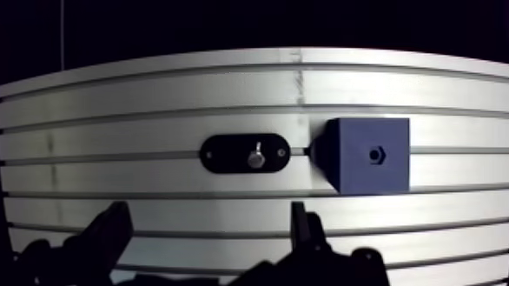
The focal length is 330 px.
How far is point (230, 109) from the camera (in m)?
0.390
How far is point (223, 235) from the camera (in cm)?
40.7
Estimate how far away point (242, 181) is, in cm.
39.4
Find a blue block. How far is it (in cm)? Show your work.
Location: (360, 151)
Edge pixels: (359, 118), (359, 194)
Size in pixels = 194 - 118 = 76 px
Real size ≈ 7.4 cm
Depth = focal length * real size / size in pixels = 330 * 7.4 / 76 = 32.1 cm
